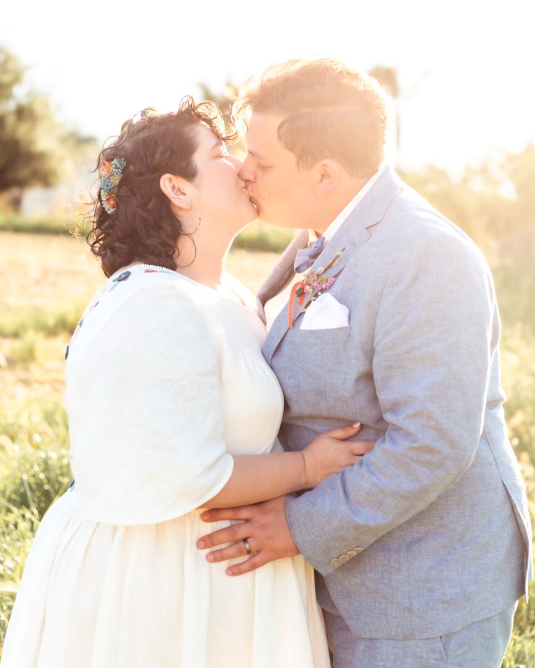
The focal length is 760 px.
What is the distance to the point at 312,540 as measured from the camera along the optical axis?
7.91ft

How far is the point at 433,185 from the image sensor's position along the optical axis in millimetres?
22938

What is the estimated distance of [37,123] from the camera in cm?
2895

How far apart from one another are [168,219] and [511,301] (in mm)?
8565

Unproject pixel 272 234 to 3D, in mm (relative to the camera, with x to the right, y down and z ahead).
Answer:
(110, -2305, 17547)

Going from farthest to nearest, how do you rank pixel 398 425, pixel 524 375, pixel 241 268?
pixel 241 268 > pixel 524 375 > pixel 398 425

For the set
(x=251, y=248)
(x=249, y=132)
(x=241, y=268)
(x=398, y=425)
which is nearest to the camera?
(x=398, y=425)

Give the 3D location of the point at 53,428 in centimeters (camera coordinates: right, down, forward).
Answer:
(-158, 70, 557)

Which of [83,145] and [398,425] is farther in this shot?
[83,145]

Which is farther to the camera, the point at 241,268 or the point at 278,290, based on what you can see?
the point at 241,268

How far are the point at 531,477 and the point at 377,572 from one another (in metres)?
3.14

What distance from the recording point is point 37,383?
7.26 m

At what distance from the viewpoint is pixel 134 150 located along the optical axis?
2.80 metres

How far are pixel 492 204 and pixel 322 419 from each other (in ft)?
80.7

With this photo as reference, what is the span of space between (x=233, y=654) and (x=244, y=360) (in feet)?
3.14

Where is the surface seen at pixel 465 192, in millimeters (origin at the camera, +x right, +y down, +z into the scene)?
(5928, -4256, 22719)

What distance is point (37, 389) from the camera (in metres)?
6.92

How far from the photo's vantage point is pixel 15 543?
4043 mm

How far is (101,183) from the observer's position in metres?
2.84

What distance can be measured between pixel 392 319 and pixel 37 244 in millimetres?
15757

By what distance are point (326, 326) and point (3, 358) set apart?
529cm

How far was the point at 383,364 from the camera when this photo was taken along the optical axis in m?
2.29
